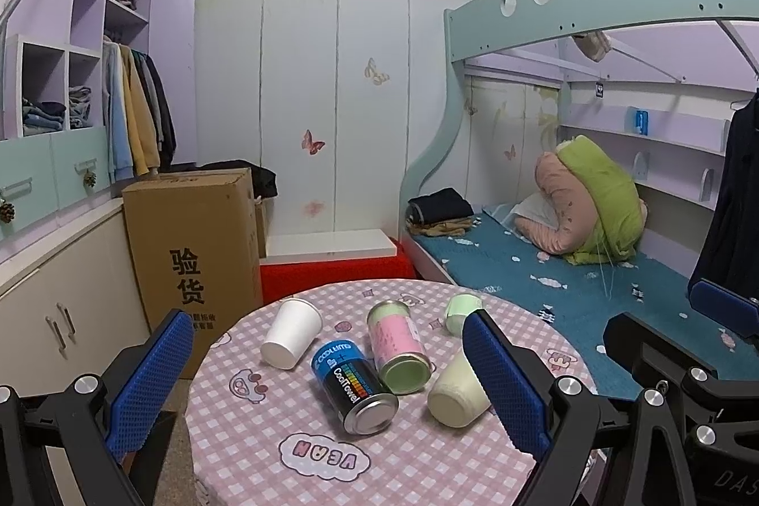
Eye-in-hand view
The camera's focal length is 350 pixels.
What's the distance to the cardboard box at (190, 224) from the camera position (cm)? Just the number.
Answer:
110.8
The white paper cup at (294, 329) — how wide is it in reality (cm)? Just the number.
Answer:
5.9
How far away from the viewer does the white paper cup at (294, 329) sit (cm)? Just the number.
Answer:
45.3
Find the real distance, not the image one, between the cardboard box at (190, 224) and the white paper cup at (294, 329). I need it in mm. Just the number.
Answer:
785
